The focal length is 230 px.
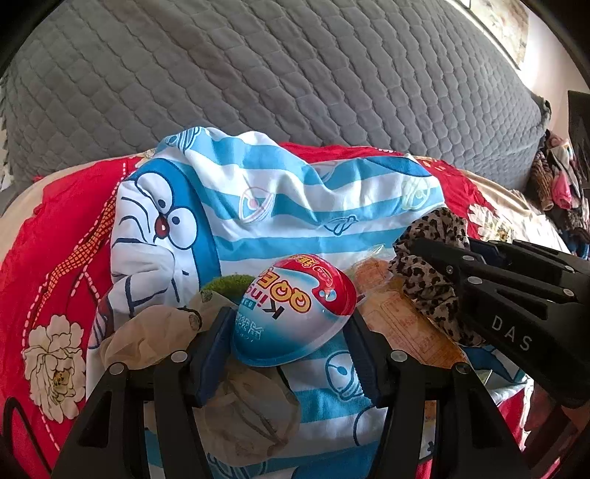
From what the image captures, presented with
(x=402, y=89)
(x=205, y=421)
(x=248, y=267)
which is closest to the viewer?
(x=205, y=421)

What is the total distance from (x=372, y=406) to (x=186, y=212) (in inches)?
7.54

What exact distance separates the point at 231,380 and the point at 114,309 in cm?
7.0

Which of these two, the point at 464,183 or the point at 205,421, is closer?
the point at 205,421

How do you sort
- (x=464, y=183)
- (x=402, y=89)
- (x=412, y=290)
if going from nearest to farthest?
(x=412, y=290) < (x=464, y=183) < (x=402, y=89)

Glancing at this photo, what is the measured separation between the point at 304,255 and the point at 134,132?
41.1 cm

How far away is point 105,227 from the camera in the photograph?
6.92 inches

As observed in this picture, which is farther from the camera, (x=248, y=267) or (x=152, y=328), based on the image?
(x=248, y=267)

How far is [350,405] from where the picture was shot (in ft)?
0.39

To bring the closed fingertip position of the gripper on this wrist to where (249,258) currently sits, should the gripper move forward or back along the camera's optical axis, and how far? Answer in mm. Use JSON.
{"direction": "forward", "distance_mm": 61}

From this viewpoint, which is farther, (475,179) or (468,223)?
(475,179)

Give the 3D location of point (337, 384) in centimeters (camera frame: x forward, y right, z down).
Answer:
(12.7, 3.0, 8.4)

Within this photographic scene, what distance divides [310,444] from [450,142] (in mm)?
706

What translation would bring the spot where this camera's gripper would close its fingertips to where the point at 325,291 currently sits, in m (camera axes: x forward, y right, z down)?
(-0.034, 0.015, -0.018)

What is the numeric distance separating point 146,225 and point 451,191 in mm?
418

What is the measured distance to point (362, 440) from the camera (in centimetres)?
10.2

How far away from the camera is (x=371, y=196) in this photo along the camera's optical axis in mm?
186

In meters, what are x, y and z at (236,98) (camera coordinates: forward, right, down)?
(0.322, -0.096, -0.268)

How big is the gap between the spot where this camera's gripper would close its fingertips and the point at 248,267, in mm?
69

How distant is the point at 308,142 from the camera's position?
0.41m

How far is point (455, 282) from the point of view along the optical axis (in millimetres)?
98

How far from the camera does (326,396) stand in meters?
0.12

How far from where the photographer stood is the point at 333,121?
0.39 meters

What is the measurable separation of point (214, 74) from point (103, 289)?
0.36 meters

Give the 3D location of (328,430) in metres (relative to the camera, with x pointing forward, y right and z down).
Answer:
(0.109, 0.023, 0.111)

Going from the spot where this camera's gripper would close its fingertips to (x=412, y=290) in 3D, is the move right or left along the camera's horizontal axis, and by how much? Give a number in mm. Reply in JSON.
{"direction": "right", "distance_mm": 80}

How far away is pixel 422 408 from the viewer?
4.8 cm
